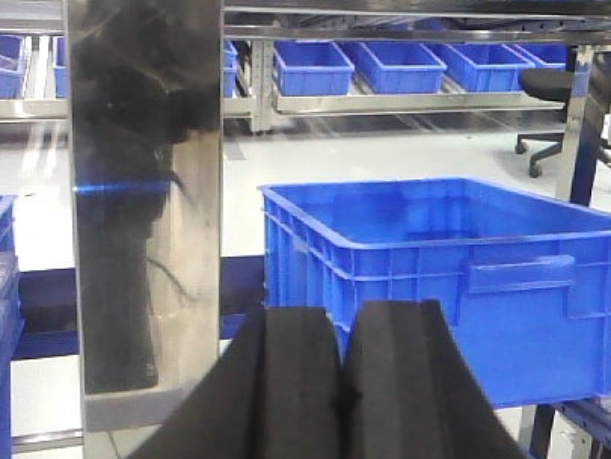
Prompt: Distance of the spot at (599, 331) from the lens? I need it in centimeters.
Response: 70.2 cm

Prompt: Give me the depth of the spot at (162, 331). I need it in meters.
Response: 0.214 m

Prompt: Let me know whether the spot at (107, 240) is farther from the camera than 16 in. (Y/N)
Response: N

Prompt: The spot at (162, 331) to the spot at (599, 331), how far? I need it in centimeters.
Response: 58.6 cm

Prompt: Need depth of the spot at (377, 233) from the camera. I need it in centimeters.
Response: 105.6 cm

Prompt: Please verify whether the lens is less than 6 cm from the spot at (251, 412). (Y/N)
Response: N

